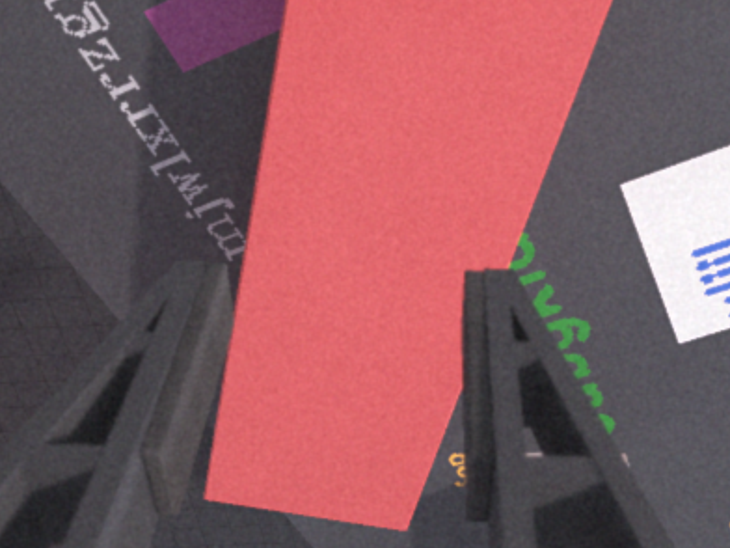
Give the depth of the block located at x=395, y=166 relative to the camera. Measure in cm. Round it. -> 17 cm
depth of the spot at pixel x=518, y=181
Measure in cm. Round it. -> 17 cm
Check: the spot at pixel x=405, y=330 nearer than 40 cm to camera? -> yes
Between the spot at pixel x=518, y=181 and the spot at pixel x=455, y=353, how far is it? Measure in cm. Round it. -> 5 cm
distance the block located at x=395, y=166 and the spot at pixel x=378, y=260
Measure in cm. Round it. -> 2 cm
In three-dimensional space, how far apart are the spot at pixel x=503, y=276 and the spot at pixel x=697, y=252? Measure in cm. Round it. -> 13 cm
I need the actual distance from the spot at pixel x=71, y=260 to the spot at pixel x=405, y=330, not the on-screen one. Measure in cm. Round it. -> 9 cm
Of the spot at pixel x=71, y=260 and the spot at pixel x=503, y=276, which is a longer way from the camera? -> the spot at pixel x=71, y=260
